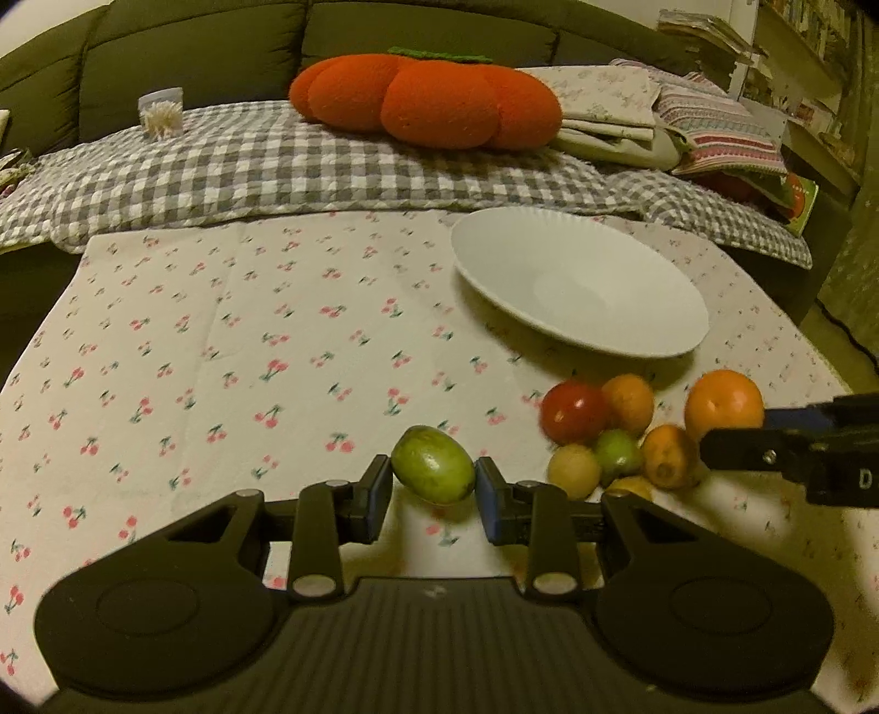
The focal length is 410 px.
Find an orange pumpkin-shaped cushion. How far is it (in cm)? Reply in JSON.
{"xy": [429, 99], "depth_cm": 35.5}
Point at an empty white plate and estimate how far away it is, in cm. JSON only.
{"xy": [577, 280], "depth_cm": 33.6}
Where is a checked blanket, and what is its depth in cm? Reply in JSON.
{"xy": [275, 165], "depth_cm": 36.1}
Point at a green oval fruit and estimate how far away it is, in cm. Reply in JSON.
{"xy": [433, 473], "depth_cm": 14.3}
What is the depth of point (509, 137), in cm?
41.1
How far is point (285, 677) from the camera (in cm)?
3.9
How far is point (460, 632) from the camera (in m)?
0.05
